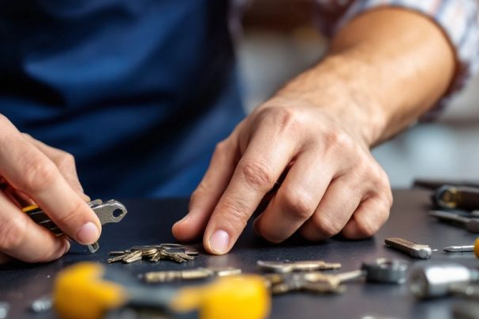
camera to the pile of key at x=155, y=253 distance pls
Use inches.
27.8 in

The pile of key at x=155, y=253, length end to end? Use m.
0.054 m

